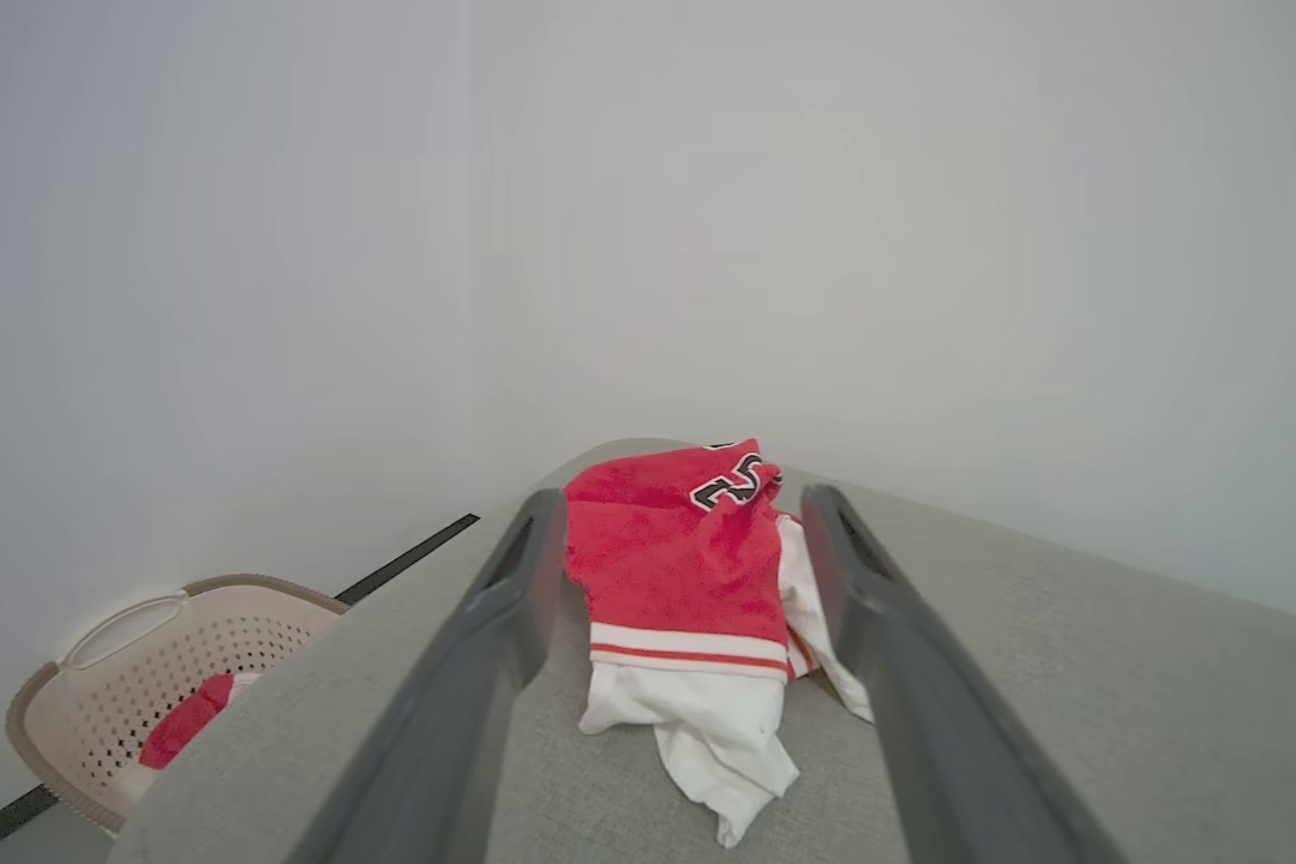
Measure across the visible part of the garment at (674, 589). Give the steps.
Physical size ≈ 19.4 cm
Endpoints: (624, 460), (761, 809)
Apparent size = √((761 - 624)² + (809 - 460)²) = 375 px
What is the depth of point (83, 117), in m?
0.447
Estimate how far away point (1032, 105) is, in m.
0.527
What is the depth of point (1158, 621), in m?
0.387
